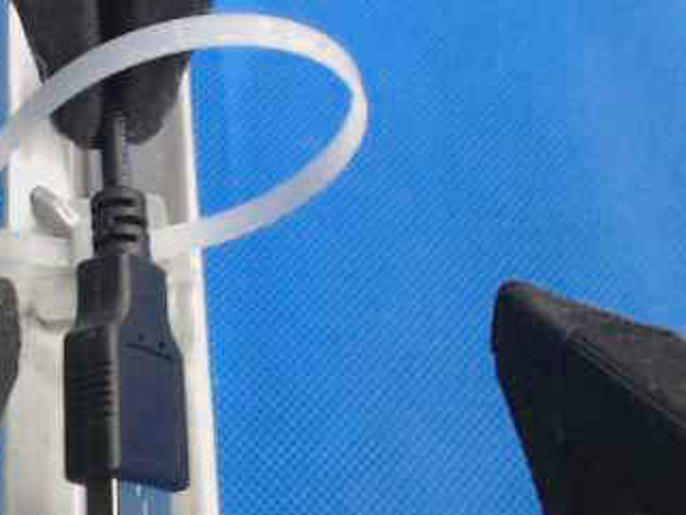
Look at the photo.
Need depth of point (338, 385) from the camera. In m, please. 0.221 m
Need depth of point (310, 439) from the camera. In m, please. 0.215 m
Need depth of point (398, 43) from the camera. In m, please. 0.259 m
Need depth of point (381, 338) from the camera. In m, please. 0.226 m
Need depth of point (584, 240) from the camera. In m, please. 0.243 m
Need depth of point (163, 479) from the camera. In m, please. 0.138 m
